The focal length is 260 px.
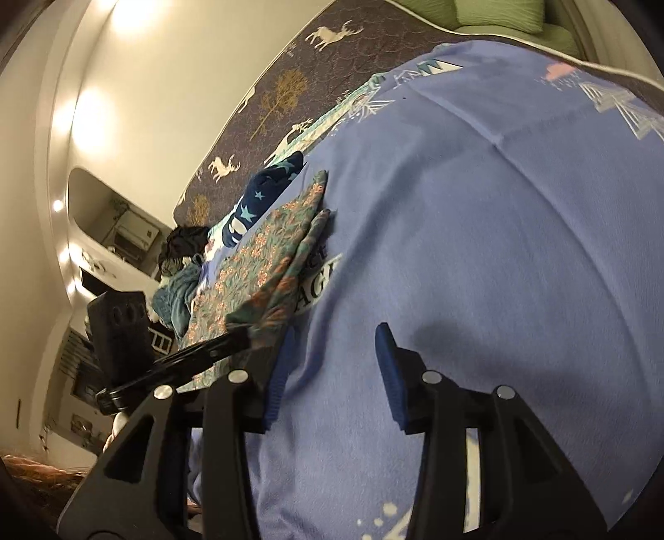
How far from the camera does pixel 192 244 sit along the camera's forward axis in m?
1.42

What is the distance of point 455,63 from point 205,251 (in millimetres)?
1468

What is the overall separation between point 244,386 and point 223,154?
156.4 cm

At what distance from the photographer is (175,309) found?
1.10 m

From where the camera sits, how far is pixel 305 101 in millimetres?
1007

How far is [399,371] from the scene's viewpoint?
8.1 cm

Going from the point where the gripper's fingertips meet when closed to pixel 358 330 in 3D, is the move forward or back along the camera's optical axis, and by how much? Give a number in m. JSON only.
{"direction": "forward", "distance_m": 0.036}

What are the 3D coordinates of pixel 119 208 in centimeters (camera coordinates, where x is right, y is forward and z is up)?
(-348.0, 301.9, 89.8)

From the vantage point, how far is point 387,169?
0.804 feet

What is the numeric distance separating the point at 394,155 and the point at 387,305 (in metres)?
0.18

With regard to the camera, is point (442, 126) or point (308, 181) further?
point (308, 181)

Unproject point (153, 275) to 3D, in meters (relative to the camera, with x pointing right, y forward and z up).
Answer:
(-2.563, 3.009, -0.164)

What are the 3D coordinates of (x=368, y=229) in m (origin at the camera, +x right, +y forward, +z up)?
(0.030, 0.207, 0.028)

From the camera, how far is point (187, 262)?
1424mm

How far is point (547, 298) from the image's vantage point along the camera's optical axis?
9.0cm

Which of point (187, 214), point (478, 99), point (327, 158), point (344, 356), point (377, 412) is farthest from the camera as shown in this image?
point (187, 214)

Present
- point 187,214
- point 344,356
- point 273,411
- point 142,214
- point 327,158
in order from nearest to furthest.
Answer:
point 273,411 < point 344,356 < point 327,158 < point 187,214 < point 142,214

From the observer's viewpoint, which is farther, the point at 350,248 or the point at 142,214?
the point at 142,214

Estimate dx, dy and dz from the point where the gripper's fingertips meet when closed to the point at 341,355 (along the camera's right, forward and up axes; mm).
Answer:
(5, 34, -25)

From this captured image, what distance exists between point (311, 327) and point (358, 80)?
101.5 centimetres

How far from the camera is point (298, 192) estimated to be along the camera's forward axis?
443 mm

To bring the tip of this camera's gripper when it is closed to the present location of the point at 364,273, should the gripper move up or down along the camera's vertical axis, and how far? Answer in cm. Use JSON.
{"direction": "up", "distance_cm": 3.0}

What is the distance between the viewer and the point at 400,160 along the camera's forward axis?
235 mm

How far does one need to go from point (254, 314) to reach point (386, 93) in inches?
18.69

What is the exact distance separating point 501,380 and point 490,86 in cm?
37.1

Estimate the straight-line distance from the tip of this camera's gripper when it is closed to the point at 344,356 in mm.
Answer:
41

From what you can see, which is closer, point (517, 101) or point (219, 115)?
point (517, 101)
